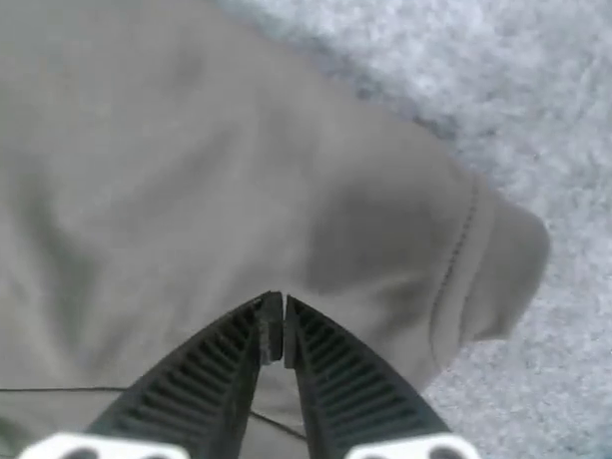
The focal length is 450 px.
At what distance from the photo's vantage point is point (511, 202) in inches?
5.76

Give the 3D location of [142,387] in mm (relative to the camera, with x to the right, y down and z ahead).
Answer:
(-33, 32, 90)

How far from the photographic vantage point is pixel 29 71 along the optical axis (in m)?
0.13

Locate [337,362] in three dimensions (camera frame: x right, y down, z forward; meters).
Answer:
(0.007, 0.030, 0.102)

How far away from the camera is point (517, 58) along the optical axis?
13.2cm

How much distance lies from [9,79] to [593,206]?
0.611ft

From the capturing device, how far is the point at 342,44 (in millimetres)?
131

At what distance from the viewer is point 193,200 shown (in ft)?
0.48

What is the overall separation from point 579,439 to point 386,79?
0.17 meters

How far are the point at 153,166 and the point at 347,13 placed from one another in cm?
7.4

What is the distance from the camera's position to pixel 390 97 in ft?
0.45

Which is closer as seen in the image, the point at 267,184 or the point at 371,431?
the point at 371,431

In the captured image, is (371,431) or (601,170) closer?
(371,431)

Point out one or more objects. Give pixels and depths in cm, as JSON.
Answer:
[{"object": "olive shirt", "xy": [182, 174], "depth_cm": 14.3}]

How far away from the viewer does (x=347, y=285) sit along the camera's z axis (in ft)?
0.49

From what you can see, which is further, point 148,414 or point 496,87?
point 496,87

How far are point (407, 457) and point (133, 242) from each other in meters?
0.11

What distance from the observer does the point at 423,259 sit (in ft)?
0.48
